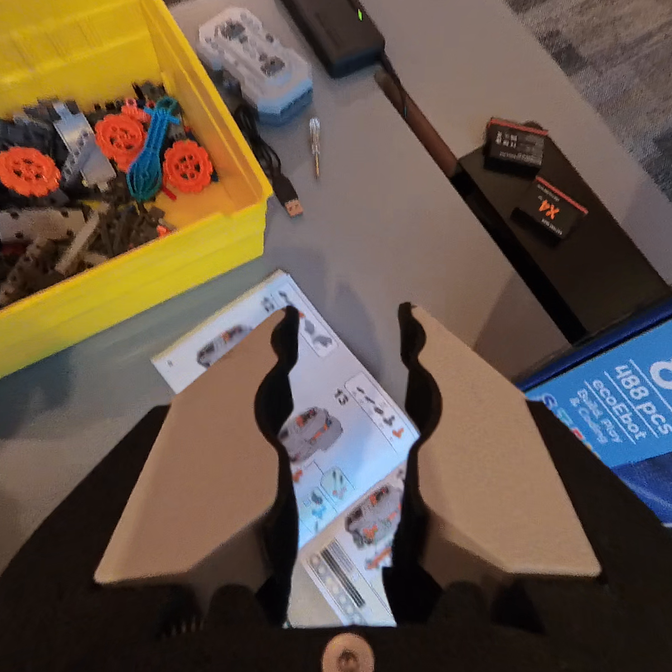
Pixel [404, 230] has a depth from the camera of 397 mm.
From where the picture was taken, pixel [356, 190] is about 405 mm away.
The distance between the lens and pixel [382, 453] is 332 mm.
Looking through the camera, pixel [23, 290] is about 345 mm away.
The direct distance between pixel [356, 190] and pixel [23, 290] works out to 274 mm.
The depth of pixel [538, 409] is 90 mm.
Going straight from pixel [538, 409] to pixel [433, 77] covers 445 mm.
Along the camera's viewing axis, pixel [108, 527] is 70 mm out.
